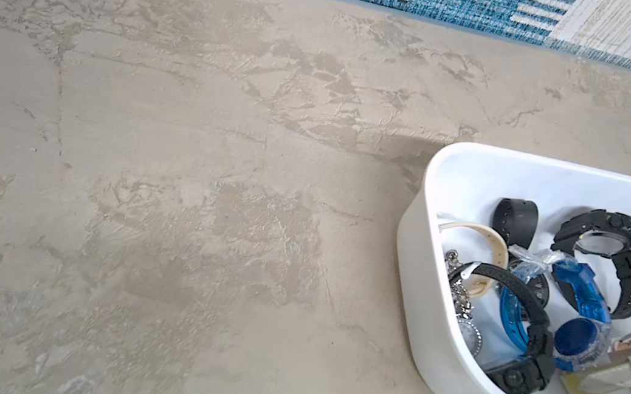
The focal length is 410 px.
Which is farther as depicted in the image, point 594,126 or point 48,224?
point 594,126

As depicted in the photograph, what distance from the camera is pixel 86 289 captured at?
221 mm

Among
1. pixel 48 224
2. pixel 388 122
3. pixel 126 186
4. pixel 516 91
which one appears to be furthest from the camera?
pixel 516 91

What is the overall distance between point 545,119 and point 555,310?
220 mm

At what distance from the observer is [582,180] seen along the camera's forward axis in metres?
0.304

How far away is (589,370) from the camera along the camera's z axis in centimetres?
24.9

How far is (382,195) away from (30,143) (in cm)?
23.4

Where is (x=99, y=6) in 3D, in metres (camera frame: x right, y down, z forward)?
(-0.165, -0.134, 0.334)

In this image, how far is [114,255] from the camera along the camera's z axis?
0.236 metres

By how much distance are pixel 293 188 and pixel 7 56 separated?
20.4 cm

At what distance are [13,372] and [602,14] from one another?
685 mm

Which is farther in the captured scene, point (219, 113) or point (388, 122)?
point (388, 122)

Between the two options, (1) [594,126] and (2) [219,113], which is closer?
(2) [219,113]

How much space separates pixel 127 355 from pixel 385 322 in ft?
0.501

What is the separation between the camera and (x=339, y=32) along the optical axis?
409mm

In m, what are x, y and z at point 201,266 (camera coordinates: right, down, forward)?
(-0.069, 0.040, 0.246)

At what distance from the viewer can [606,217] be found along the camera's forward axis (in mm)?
308

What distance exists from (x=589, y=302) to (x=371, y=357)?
6.38 inches

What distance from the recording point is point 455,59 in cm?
44.6

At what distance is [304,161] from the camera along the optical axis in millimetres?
312

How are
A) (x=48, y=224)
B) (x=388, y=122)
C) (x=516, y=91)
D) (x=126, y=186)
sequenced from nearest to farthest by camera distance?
(x=48, y=224) → (x=126, y=186) → (x=388, y=122) → (x=516, y=91)

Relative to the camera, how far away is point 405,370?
246mm

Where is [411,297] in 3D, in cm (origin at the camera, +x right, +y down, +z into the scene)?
(6.0, 6.1, 25.2)
